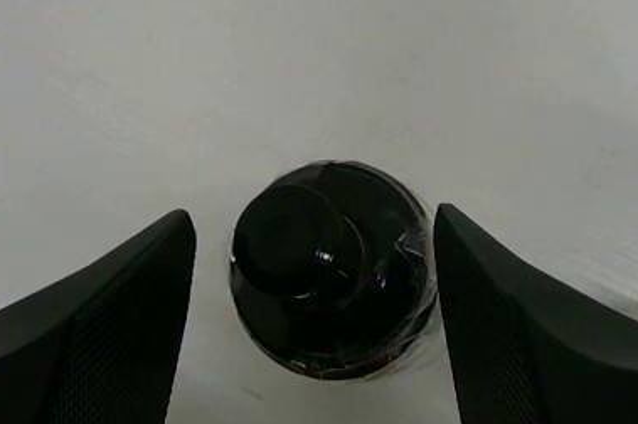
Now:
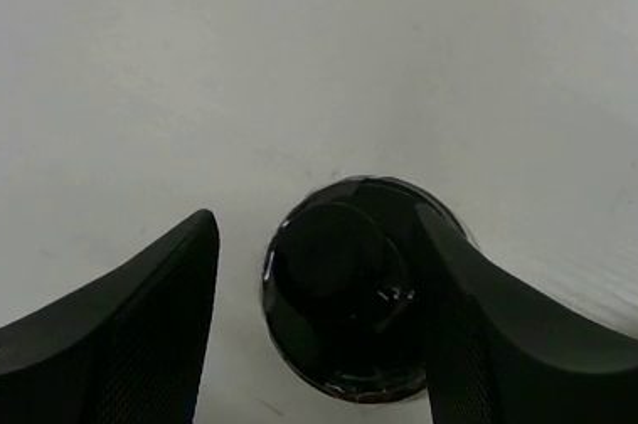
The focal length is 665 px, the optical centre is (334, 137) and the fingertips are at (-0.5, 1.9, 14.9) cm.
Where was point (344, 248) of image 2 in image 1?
[301, 227]
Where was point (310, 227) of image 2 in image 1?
[268, 208]
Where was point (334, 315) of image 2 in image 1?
[293, 293]
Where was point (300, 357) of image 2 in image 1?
[268, 337]
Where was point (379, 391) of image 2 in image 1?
[342, 367]
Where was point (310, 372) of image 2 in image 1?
[277, 351]
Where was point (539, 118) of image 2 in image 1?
[509, 107]
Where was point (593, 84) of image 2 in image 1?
[561, 73]
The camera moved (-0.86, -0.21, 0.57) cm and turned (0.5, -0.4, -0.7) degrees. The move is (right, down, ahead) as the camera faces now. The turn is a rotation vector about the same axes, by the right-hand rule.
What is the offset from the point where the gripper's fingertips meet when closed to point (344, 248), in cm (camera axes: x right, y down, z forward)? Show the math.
In image 1: (301, 227)
Lens distortion: small
Corrected for the turn = (301, 227) rotated by (-0.5, 0.4, 0.7) degrees = (304, 233)
Parallax in x = 304 − 344 = -40 px
Pixels from centre = 304 − 334 = -30 px
Depth = (focal length × move right − pixels from centre × move ahead) ÷ parallax = (665 × (-0.86) − (-30) × 0.57) ÷ (-40) = (-571.9 − (-17.1)) ÷ (-40) = -554.8 ÷ (-40) = 13.9 cm
Right of the camera = (x − centre x) × depth ÷ focal length = (344 − 334) × 13.9 ÷ 665 = 0.2 cm
Down from the camera = (y − centre y) × depth ÷ focal length = (248 − 137) × 13.9 ÷ 665 = 2.3 cm
From the fingertips = (right, down, depth) − fingertips = (0.2, 2.3, 13.9) − (-0.5, 1.9, 14.9) = (0.7, 0.4, -1.0) cm
Would the fingertips close on that exact spot? yes
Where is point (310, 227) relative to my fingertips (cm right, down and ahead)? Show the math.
In image 1: (268, 208)
Lens distortion: small
Corrected for the turn = (268, 208) rotated by (-0.5, 0.4, 0.7) degrees = (272, 213)
Parallax in x = 272 − 310 = -38 px
Pixels from centre = 272 − 334 = -62 px
Depth = (focal length × move right − pixels from centre × move ahead) ÷ parallax = (665 × (-0.86) − (-62) × 0.57) ÷ (-38) = (-571.9 − (-35.34)) ÷ (-38) = -536.56 ÷ (-38) = 14.1 cm
Right of the camera = (x − centre x) × depth ÷ focal length = (310 − 334) × 14.1 ÷ 665 = -0.5 cm
Down from the camera = (y − centre y) × depth ÷ focal length = (227 − 137) × 14.1 ÷ 665 = 1.9 cm
From the fingertips = (right, down, depth) − fingertips = (-0.5, 1.9, 14.1) − (-0.5, 1.9, 14.9) = (0.0, 0.0, -0.8) cm
Would the fingertips close on that exact spot? yes
